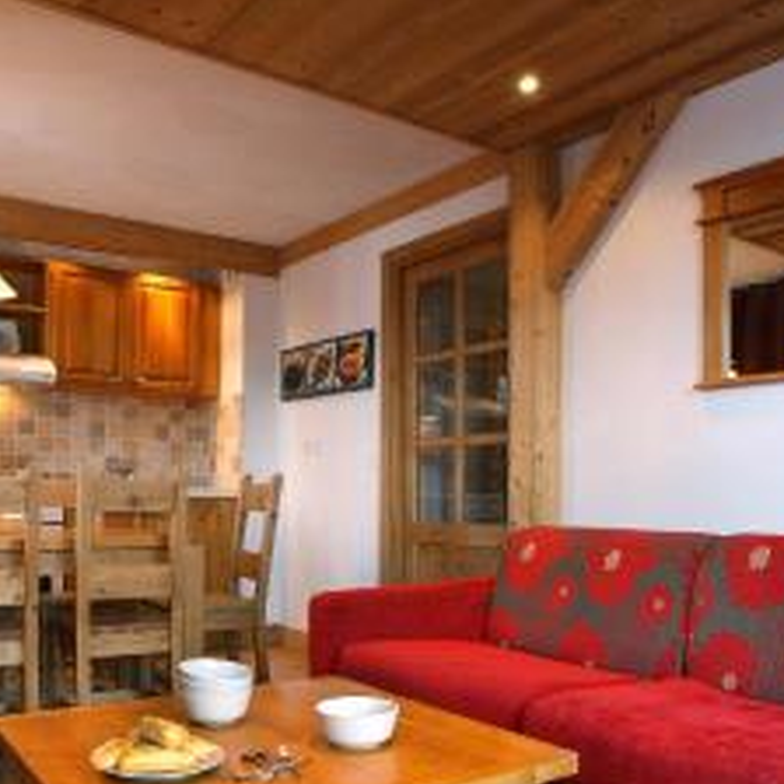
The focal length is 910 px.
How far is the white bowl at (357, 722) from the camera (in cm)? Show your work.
Endpoints: (315, 712), (400, 712)
Actual size ≈ 15.2 cm
Size in the image = 400 - 315 = 85 px
Depth = focal length × actual size / size in the image = 910 × 15.2 / 85 = 162.7 cm
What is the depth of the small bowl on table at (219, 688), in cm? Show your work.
Endpoints: (176, 686), (254, 686)
Actual size ≈ 15.1 cm
Size in the image = 254 - 176 = 78 px
Depth = focal length × actual size / size in the image = 910 × 15.1 / 78 = 176.2 cm
